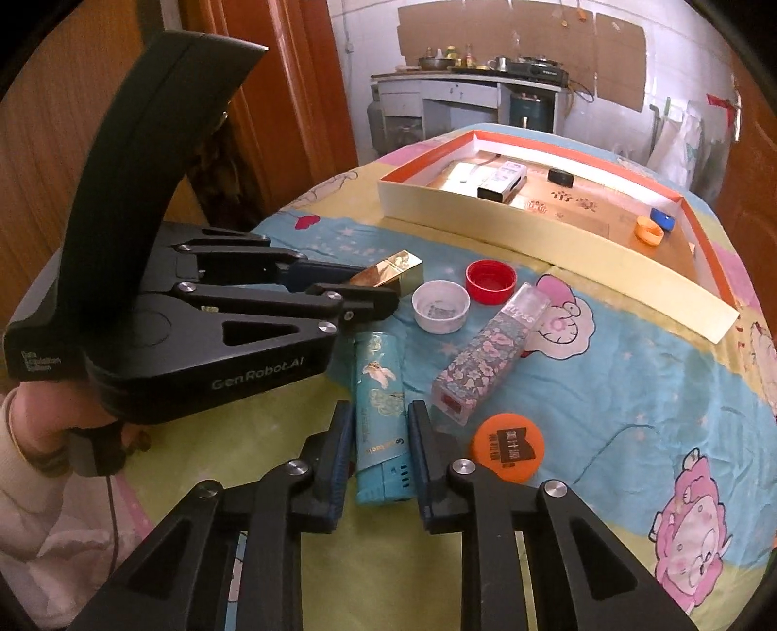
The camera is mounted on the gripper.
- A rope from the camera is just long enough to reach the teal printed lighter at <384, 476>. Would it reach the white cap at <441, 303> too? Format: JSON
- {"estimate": "no"}
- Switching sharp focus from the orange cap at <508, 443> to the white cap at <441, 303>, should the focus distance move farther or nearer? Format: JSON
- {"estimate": "farther"}
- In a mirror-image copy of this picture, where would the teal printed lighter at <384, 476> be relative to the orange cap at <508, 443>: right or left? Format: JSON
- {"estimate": "right"}
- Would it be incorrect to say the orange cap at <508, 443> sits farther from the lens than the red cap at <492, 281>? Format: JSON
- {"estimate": "yes"}
